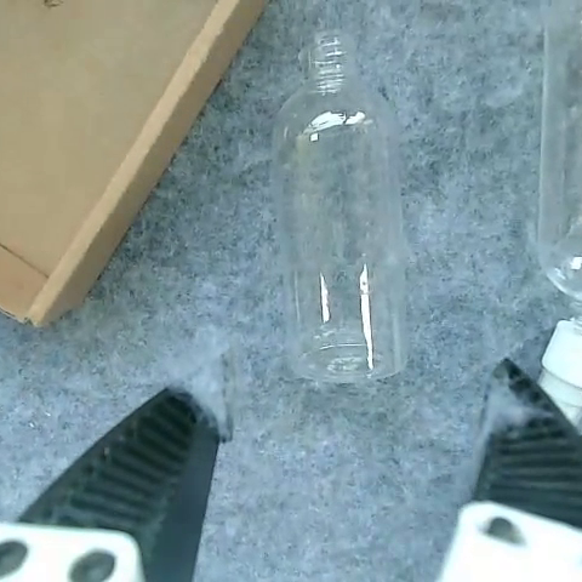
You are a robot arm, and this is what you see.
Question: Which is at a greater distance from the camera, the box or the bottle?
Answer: The more distant is the bottle.

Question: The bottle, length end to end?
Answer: Roughly 5.1 inches at its longest.

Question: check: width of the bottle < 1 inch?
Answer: no

